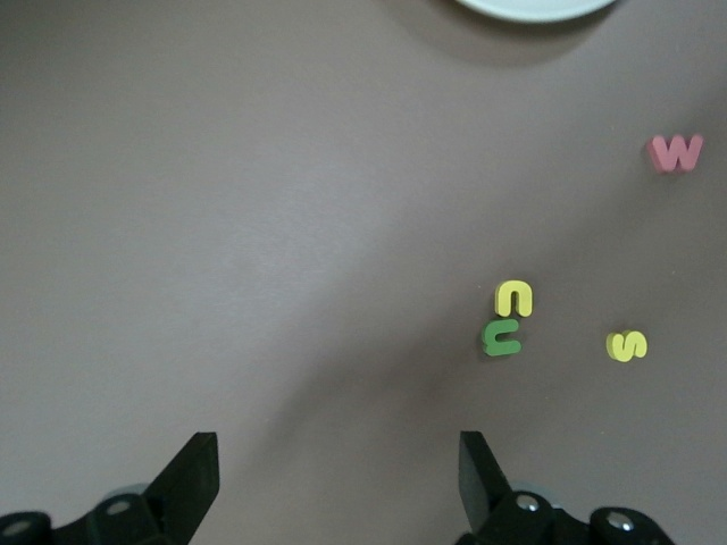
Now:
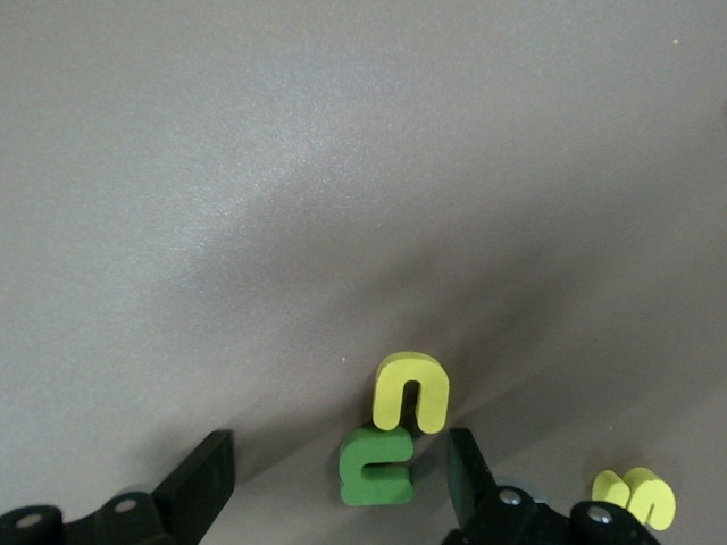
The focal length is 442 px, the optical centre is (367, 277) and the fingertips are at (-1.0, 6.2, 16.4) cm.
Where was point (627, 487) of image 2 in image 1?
[622, 336]
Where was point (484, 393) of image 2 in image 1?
[548, 297]
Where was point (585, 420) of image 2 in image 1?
[597, 308]
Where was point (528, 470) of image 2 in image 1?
[573, 335]
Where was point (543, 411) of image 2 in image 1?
[577, 304]
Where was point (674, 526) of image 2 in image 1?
[647, 354]
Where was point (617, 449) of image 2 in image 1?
[615, 321]
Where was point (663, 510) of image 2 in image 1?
[641, 346]
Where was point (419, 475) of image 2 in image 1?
[522, 340]
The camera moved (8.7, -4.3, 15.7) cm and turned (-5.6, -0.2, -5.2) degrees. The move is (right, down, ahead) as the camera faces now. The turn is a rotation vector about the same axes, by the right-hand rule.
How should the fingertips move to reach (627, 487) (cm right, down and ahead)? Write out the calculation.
In image 1: (622, 336)
Lens distortion: small
With the camera's turn undone = (622, 336) rotated by (5.6, 0.2, 5.2) degrees = (617, 315)
Shift in y = 315 − 487 = -172 px
Pixels from centre = 315 − 277 = 38 px
Depth = (focal length × move down − pixels from centre × move ahead) ÷ shift = (442 × (-4.3) − 38 × 15.7) ÷ (-172) = (-1900.6 − 596.6) ÷ (-172) = -2497.2 ÷ (-172) = 14.5 cm
Right of the camera ≈ 8.7 cm
Down from the camera ≈ 7.0 cm
Offset = (right, down, depth) − fingertips = (8.7, 7.0, 14.5) − (-1.0, 6.2, 16.4) = (9.7, 0.8, -1.9) cm
Would closing now pinch that exact spot? no
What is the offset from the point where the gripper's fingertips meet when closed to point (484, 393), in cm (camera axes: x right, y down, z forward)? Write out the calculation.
In image 1: (548, 297)
Lens distortion: small
With the camera's turn undone = (548, 297) rotated by (5.6, 0.2, 5.2) degrees = (549, 270)
Shift in y = 270 − 393 = -123 px
Pixels from centre = 270 − 277 = -7 px
Depth = (focal length × move down − pixels from centre × move ahead) ÷ shift = (442 × (-4.3) − (-7) × 15.7) ÷ (-123) = (-1900.6 − (-109.9)) ÷ (-123) = -1790.7 ÷ (-123) = 14.6 cm
Right of the camera = (x − centre x) × depth ÷ focal length = (484 − 367) × 14.6 ÷ 442 = 3.9 cm
Down from the camera = (y − centre y) × depth ÷ focal length = (393 − 277) × 14.6 ÷ 442 = 3.8 cm
Offset = (right, down, depth) − fingertips = (3.9, 3.8, 14.6) − (-1.0, 6.2, 16.4) = (4.9, -2.4, -1.8) cm
Would closing now pinch that exact spot? no
